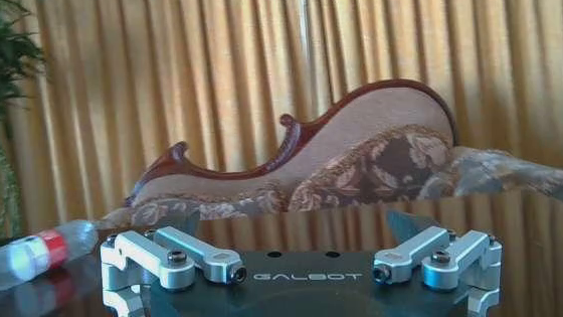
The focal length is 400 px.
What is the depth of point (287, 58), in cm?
248.1
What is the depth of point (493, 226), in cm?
59.4
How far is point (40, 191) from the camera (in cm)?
267.4
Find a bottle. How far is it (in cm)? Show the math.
Pixel: (21, 260)
Endpoints: (17, 240), (32, 278)
Size in pixels = √((32 - 17)² + (278 - 240)²) = 41 px
Actual size ≈ 6.3 cm
Distance from the camera = focal length · actual size / size in pixels = 400 · 6.3 / 41 = 61.5 cm
